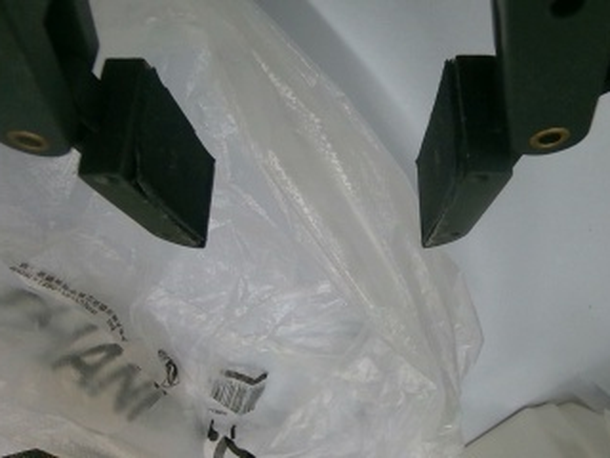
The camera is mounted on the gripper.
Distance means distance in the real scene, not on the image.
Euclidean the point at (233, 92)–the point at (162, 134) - 3.1 inches
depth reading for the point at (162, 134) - 3.2 inches
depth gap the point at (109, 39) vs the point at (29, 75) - 2.6 inches
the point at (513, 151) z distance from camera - 2.6 inches
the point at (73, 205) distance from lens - 6.7 inches
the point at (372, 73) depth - 6.3 inches
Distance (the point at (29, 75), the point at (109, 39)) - 3.0 inches
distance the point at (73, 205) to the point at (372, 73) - 5.1 inches
